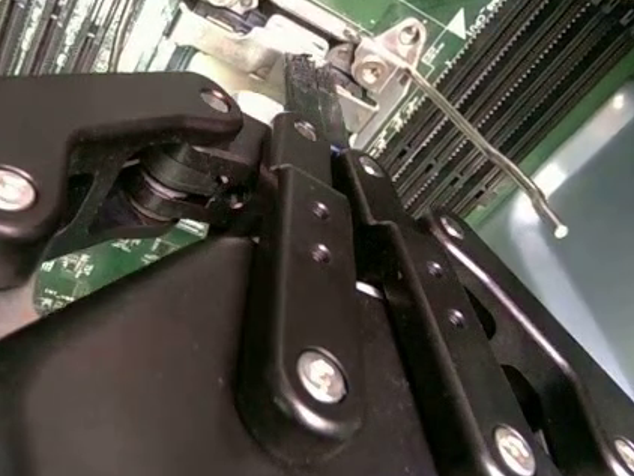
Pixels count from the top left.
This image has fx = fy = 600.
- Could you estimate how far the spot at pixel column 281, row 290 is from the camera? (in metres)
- about 0.077 m
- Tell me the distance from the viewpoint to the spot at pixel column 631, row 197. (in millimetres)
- about 168 mm
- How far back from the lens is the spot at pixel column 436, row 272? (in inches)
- about 4.1 in
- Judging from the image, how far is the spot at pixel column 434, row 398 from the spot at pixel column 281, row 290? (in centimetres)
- about 2.5 cm
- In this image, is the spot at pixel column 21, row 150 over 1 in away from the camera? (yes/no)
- yes
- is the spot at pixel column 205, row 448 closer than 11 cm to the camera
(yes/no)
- yes
